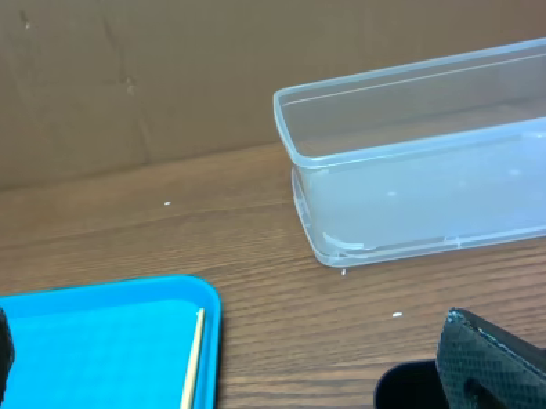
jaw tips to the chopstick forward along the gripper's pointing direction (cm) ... 19.6
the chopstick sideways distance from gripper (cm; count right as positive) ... -1.8
